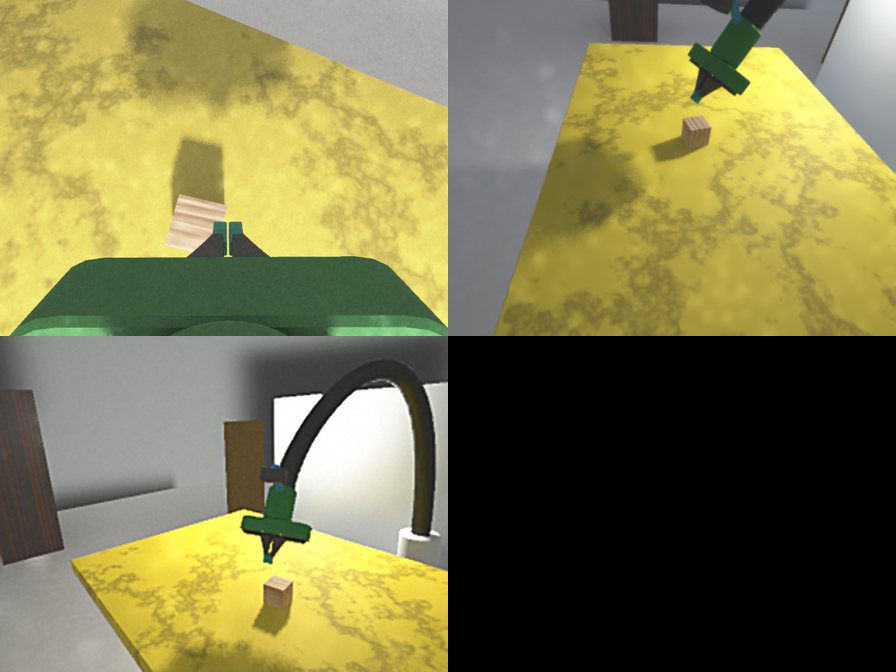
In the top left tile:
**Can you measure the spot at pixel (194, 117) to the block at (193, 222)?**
roughly 12.0 centimetres

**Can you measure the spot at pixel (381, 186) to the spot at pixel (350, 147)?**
roughly 4.8 centimetres

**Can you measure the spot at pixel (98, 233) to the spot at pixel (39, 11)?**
roughly 28.9 centimetres

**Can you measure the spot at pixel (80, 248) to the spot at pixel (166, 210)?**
roughly 7.9 centimetres

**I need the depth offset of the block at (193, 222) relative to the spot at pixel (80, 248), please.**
roughly -2.7 centimetres

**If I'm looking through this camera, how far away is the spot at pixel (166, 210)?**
roughly 20.9 centimetres

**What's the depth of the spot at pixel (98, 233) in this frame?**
roughly 20.0 centimetres

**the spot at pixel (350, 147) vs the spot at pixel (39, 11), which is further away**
the spot at pixel (39, 11)

